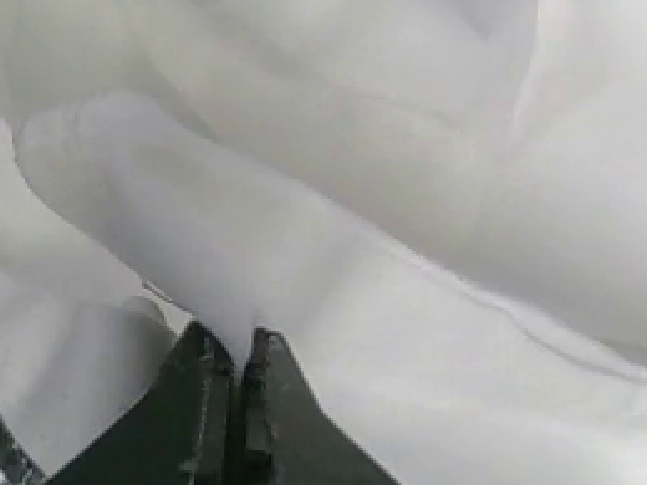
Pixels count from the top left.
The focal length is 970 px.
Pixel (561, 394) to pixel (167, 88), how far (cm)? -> 12.3
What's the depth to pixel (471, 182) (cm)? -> 25.0
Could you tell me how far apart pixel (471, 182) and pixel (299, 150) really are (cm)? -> 4.7
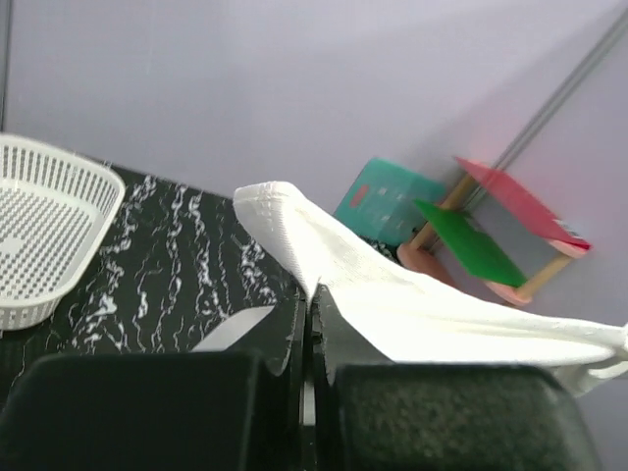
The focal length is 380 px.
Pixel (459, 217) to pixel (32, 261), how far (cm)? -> 104.4
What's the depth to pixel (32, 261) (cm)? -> 58.8
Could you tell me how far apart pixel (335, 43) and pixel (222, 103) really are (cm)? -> 27.6
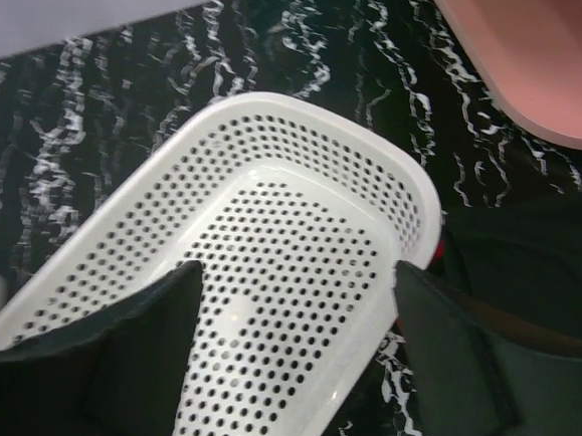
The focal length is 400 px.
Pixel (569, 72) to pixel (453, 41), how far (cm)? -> 13.4
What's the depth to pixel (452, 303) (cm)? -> 9.9
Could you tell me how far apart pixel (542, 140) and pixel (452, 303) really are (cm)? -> 36.5
